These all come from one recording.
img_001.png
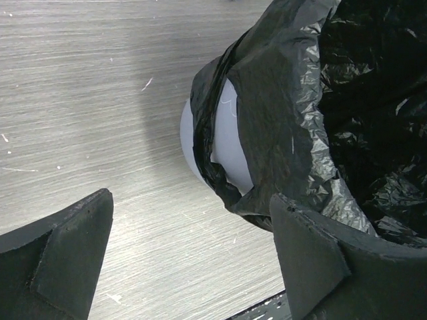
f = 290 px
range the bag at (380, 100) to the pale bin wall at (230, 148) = 19.1 centimeters
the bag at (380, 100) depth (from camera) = 33.2 centimeters
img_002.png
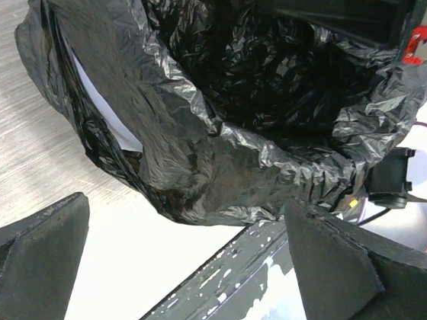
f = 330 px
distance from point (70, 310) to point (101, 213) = 10.9 centimeters
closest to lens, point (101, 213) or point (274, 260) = point (101, 213)
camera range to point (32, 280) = 9.2 centimeters
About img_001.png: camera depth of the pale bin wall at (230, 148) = 26.7 centimeters
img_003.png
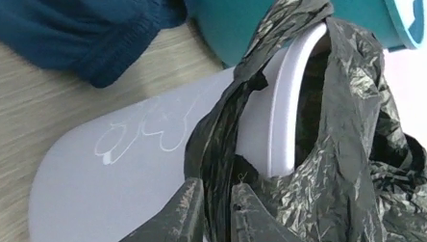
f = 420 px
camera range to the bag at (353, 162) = 20.8 centimeters
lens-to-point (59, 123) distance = 40.7 centimeters
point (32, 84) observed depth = 39.2 centimeters
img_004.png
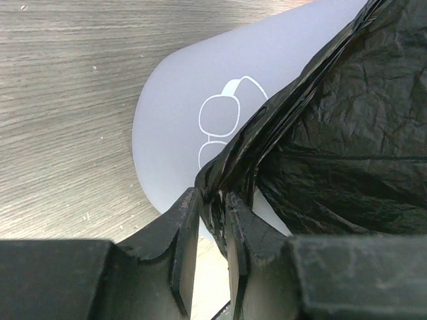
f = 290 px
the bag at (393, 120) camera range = 9.8 centimeters
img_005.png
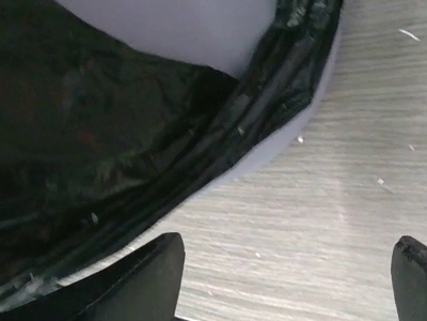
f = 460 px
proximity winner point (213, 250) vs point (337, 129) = point (337, 129)
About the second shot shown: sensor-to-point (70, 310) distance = 34.9 centimeters
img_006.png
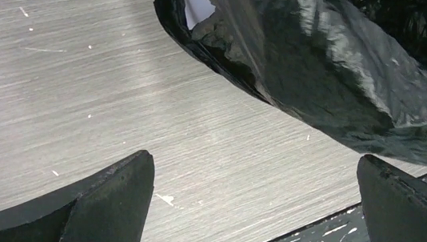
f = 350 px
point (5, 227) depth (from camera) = 7.4 centimeters
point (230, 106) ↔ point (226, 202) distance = 12.1 centimeters
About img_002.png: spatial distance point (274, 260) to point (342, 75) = 34.6 centimeters
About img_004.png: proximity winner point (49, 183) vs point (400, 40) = point (400, 40)
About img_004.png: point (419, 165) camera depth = 9.0 centimeters
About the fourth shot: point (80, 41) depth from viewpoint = 20.8 centimeters
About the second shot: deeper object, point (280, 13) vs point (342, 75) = point (342, 75)
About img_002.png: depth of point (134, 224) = 39.4 centimeters
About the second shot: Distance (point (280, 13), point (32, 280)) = 17.9 centimeters
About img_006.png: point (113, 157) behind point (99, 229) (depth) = 29.8 centimeters
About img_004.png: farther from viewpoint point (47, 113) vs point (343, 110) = point (47, 113)
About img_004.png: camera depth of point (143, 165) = 23.5 centimeters
